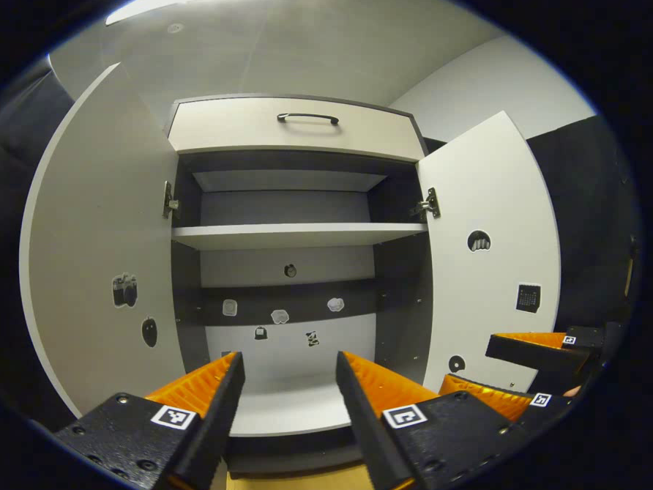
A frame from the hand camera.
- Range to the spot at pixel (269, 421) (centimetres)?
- about 34.1 centimetres
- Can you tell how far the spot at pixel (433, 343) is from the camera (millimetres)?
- about 338 millimetres
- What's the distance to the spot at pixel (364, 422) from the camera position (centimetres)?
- about 6.7 centimetres
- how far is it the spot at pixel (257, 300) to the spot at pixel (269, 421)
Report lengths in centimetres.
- about 31.1 centimetres
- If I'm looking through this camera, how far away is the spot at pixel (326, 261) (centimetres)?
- about 53.7 centimetres
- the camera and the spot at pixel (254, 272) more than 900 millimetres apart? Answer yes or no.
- no
